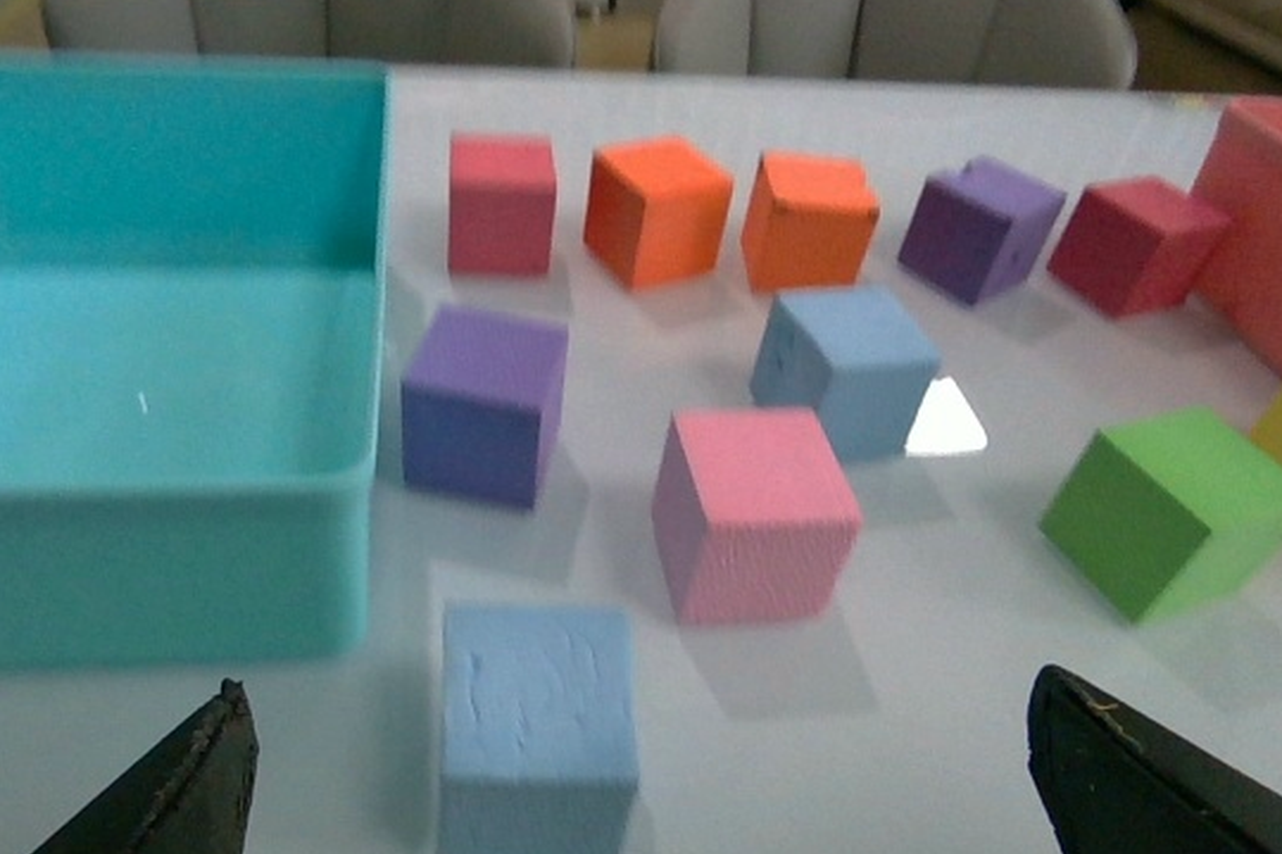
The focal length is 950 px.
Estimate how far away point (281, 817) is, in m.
0.31
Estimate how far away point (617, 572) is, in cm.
39.7
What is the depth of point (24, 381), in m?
0.46
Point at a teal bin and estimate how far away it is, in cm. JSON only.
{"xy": [29, 403], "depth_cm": 44.5}
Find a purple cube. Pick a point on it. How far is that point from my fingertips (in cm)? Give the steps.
Where the fingertips would meet: pixel (611, 678), depth ~ 10.2 cm
Purple cube: pixel (484, 386), depth ~ 37.8 cm
Forward = object depth - fingertip depth = 37.8 - 10.2 = 27.6 cm
Right of the fingertips ~ -2.6 cm
Down from the fingertips ~ -5.8 cm
Total distance = sqrt(forward**2 + right**2 + down**2) = sqrt(27.6**2 + (-2.6)**2 + (-5.8)**2) = 28.3 cm
